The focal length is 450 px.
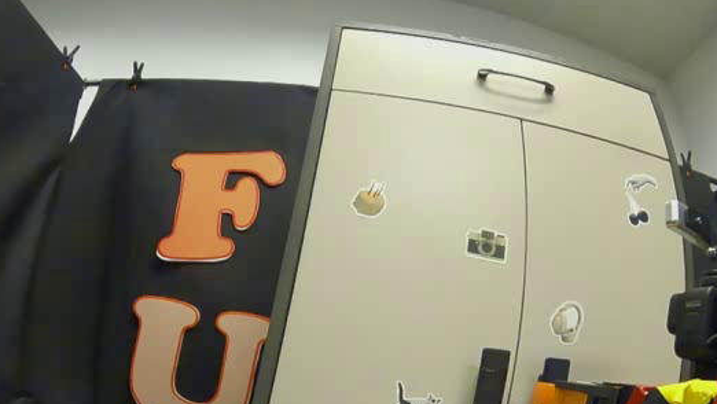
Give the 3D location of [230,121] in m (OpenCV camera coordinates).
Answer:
(-0.318, -0.243, 1.082)

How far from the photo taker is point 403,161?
0.543 meters

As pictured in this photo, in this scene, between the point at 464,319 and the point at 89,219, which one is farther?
the point at 89,219

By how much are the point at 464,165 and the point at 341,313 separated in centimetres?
26.0

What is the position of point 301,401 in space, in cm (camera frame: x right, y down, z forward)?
(-5.2, 23.2, 40.6)

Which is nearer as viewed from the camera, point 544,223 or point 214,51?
point 544,223

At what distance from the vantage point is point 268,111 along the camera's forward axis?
1.105 m

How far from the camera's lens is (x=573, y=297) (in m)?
0.483

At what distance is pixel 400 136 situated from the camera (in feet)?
1.838

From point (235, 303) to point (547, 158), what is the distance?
681 mm

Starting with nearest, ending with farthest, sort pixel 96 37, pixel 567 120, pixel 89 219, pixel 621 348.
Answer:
pixel 621 348
pixel 567 120
pixel 89 219
pixel 96 37

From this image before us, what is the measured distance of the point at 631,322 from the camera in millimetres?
443

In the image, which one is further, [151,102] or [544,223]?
[151,102]

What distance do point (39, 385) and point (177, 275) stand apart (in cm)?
44.2

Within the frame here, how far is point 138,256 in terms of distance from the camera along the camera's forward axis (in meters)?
0.899

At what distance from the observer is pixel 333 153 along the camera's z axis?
0.542m

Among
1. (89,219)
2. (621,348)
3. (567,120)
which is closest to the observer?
(621,348)

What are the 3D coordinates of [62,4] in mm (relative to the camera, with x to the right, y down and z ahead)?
(-1560, -1407, 1882)

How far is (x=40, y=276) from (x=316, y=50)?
153.1cm

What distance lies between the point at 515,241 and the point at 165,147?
2.860ft

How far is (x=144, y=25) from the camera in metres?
1.831

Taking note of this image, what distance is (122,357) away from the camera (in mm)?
808

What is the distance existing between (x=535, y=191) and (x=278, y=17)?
71.08 inches
